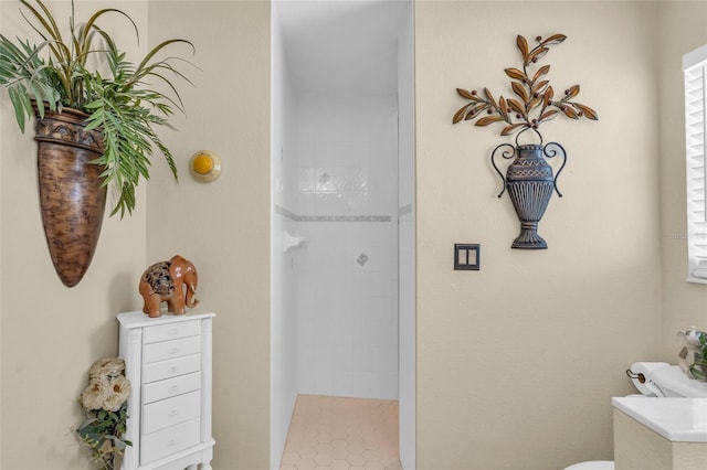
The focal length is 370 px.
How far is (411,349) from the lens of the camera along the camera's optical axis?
1.84m

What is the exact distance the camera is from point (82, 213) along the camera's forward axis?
51.8 inches

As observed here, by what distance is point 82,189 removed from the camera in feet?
4.27

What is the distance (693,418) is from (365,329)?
2.49 metres

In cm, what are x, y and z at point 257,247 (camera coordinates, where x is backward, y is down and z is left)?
(-175, 6, 45)

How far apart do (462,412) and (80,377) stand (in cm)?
162

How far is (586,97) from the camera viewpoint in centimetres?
174

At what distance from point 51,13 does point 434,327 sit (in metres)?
1.95

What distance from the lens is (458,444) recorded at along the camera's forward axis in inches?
67.9

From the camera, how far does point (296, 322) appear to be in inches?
115

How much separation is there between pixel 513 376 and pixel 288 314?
1.40 meters

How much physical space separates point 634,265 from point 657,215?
256 mm

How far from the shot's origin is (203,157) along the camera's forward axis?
1684mm

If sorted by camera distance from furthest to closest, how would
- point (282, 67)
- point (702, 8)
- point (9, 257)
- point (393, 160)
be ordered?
1. point (393, 160)
2. point (282, 67)
3. point (702, 8)
4. point (9, 257)

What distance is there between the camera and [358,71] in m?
2.61

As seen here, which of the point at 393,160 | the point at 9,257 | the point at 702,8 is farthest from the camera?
the point at 393,160

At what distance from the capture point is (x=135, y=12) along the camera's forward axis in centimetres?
171

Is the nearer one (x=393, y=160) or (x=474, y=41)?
(x=474, y=41)

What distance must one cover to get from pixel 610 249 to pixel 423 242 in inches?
34.4

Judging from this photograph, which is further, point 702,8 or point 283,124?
point 283,124

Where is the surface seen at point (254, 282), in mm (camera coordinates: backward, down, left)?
(-1747, 228, 470)

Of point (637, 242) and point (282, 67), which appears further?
point (282, 67)

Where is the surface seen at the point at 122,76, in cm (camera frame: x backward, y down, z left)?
(-136, -58, 85)
